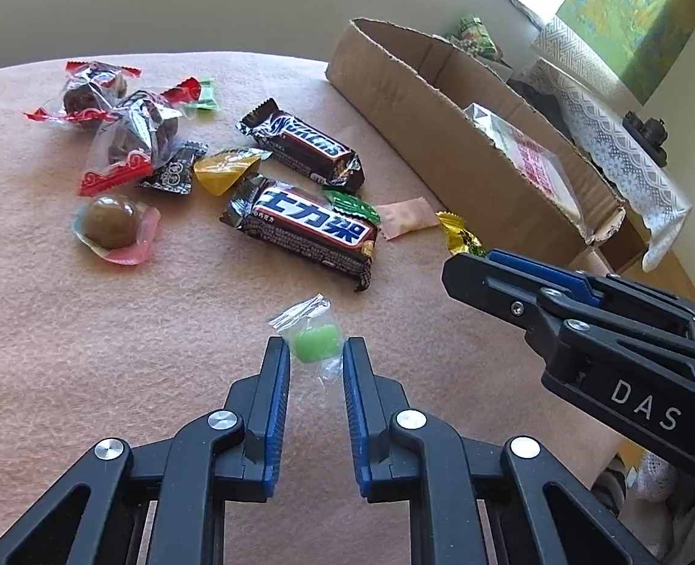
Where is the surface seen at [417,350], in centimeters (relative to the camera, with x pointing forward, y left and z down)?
(17.3, -3.3, 3.2)

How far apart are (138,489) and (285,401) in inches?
1.88

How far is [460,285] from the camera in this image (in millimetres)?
140

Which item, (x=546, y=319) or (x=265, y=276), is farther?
(x=265, y=276)

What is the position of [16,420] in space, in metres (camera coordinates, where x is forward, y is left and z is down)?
(0.086, 0.114, 0.053)

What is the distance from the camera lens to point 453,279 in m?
0.143

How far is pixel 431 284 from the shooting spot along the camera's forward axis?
204 mm

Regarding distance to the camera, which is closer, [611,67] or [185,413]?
[185,413]

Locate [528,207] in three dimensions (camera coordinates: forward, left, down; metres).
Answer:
(0.195, -0.105, -0.041)

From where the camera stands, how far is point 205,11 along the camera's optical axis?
1.650ft

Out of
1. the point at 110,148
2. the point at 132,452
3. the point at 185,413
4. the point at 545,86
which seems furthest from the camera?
the point at 545,86

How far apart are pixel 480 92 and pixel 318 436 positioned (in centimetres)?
37.3

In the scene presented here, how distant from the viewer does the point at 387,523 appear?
0.401 ft

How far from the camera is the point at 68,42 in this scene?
406 mm

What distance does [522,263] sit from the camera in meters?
0.152

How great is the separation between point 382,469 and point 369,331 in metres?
0.097

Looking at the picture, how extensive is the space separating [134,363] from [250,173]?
11.0 cm

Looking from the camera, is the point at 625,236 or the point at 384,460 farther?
the point at 625,236

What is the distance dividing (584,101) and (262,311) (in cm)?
123.8

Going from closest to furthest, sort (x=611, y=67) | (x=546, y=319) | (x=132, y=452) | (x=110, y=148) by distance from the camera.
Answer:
(x=132, y=452)
(x=546, y=319)
(x=110, y=148)
(x=611, y=67)

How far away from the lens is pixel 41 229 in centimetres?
12.8

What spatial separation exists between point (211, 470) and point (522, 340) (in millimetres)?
193

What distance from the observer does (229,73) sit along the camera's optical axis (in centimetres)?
25.1
